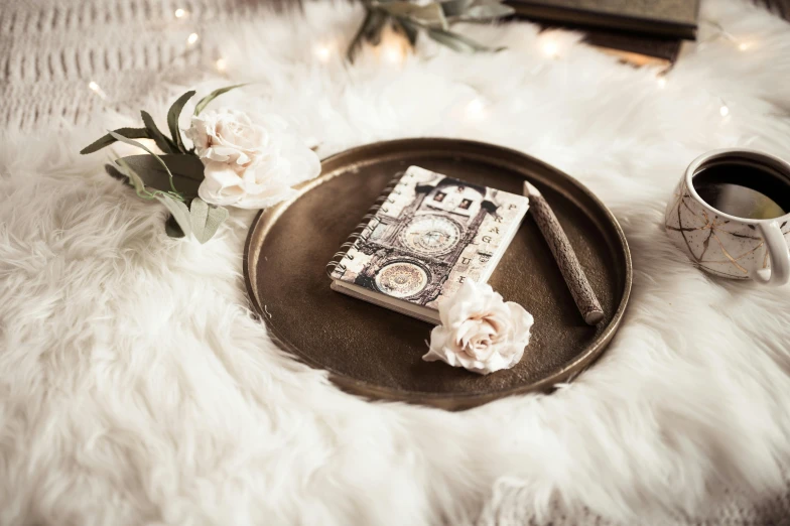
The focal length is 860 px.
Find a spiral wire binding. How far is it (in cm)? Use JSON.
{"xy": [363, 226], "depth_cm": 70.2}
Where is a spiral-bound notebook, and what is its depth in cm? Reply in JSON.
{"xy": [426, 243], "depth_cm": 68.2}
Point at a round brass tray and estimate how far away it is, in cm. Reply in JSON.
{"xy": [401, 339], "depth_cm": 63.3}
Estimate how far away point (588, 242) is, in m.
0.696
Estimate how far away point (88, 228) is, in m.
0.682
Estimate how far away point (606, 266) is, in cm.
67.8
